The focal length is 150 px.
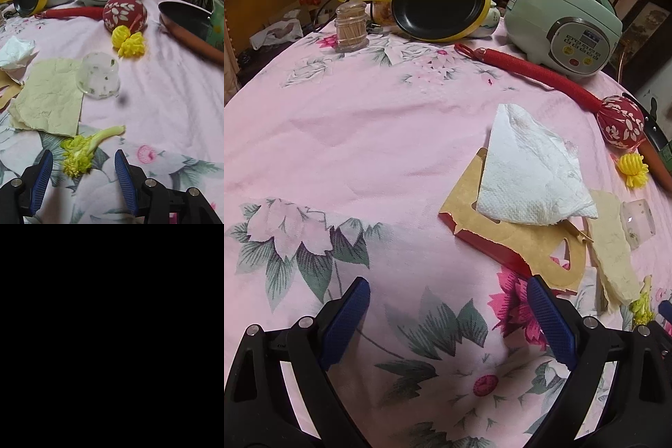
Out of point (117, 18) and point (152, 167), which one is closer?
point (152, 167)

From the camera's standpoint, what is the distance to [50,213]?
0.357ft

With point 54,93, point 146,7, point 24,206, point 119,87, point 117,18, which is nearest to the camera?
point 24,206

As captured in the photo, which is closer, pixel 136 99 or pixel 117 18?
pixel 136 99

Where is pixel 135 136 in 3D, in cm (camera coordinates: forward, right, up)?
(15.7, 2.5, -2.5)

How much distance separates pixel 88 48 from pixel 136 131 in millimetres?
149

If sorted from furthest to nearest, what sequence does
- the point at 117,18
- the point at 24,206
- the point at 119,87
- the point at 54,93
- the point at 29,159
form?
the point at 117,18 → the point at 119,87 → the point at 54,93 → the point at 29,159 → the point at 24,206

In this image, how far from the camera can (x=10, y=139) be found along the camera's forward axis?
0.471 ft

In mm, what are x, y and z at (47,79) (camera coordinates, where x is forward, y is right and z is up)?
(181, -82, 43)

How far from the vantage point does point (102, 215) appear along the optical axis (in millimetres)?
113

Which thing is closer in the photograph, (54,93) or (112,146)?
(112,146)

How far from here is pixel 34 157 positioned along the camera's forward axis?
135 millimetres

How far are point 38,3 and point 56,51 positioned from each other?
253 millimetres

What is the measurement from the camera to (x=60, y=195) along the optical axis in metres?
0.120

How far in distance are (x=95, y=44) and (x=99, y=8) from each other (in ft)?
0.344

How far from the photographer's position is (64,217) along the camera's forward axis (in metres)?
0.109

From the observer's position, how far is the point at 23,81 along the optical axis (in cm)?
18.4

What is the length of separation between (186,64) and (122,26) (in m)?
0.123

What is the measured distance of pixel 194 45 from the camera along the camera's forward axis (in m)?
0.237

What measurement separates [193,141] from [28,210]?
0.167 meters

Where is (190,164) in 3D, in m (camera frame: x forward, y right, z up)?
(0.137, 0.084, -0.052)

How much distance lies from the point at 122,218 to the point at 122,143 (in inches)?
2.93

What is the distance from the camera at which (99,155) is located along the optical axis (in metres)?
0.144
